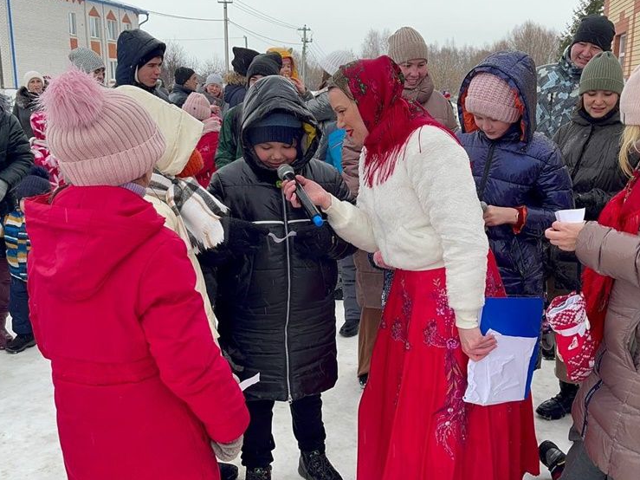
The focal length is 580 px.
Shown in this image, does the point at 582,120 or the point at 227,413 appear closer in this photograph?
the point at 227,413

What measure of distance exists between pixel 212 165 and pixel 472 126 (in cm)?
235

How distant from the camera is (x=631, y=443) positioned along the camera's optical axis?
194 centimetres

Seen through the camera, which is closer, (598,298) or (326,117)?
(598,298)

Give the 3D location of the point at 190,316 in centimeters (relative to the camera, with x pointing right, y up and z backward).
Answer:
(-36, -21, -164)

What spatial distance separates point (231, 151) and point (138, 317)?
3290 mm

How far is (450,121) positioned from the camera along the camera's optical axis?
3.94 metres

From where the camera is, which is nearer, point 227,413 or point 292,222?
point 227,413

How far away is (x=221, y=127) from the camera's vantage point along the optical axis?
4.95m

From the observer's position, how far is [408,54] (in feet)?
12.7

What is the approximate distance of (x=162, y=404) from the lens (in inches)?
67.7

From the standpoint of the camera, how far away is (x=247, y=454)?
2723mm

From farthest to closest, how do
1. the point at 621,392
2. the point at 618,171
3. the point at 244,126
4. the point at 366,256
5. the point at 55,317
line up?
the point at 366,256
the point at 618,171
the point at 244,126
the point at 621,392
the point at 55,317

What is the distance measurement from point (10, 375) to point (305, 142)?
3.04m

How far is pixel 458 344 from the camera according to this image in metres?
2.15

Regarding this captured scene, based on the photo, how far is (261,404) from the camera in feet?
8.73

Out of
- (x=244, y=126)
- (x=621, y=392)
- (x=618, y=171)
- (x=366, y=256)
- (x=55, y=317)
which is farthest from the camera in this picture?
(x=366, y=256)

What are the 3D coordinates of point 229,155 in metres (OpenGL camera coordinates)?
(-0.72, 0.68, -4.76)

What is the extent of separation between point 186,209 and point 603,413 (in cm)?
167

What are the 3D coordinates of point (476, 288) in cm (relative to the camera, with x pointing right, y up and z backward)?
(55, -17, -199)

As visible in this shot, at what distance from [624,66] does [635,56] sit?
122cm

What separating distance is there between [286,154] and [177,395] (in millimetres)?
1133

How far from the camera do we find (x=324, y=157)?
5.09 meters
